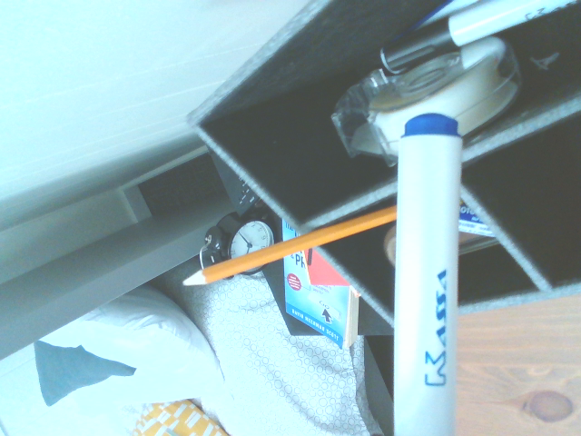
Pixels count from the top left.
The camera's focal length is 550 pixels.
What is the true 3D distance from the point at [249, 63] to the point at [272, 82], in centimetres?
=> Around 3 cm.
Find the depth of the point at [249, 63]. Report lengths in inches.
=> Around 8 in.
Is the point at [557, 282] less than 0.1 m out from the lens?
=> No.
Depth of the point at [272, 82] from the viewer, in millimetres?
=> Around 240 mm.
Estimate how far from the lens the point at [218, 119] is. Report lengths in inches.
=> Around 10 in.
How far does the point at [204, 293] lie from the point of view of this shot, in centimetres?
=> Around 109 cm.
